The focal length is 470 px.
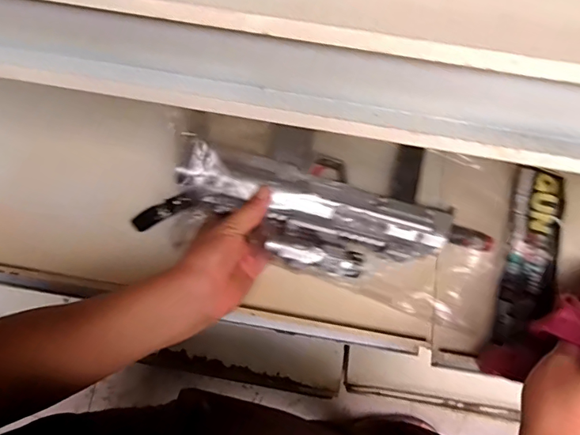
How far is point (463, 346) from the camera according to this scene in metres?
0.489

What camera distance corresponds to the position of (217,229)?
0.418 m

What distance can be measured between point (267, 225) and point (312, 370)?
16.93 inches

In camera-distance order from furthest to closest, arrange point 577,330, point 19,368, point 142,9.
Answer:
1. point 577,330
2. point 19,368
3. point 142,9

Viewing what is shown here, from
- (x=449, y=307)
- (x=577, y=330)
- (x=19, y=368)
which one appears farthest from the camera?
(x=449, y=307)

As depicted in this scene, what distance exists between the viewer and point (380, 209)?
18.75 inches

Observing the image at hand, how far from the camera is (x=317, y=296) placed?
571 mm

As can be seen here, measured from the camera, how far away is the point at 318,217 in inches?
18.24

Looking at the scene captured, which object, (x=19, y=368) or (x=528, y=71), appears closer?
(x=528, y=71)

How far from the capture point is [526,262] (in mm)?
514

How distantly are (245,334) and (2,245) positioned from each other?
1.339ft

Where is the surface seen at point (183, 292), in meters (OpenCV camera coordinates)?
(-0.090, 0.063, 0.386)

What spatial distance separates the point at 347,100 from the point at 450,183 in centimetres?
36.4

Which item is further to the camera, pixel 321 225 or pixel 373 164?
pixel 373 164

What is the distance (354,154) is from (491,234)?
0.543ft

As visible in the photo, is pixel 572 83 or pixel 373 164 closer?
pixel 572 83

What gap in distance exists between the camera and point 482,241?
49.1cm

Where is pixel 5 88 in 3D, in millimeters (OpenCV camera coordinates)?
(-281, -127, 437)

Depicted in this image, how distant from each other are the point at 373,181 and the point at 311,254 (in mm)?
127

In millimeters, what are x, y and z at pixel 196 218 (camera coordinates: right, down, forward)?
(-93, 1, 454)

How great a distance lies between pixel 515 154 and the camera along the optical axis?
0.186 m

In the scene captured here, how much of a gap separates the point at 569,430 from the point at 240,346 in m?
0.525

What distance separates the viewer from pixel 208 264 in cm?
40.0
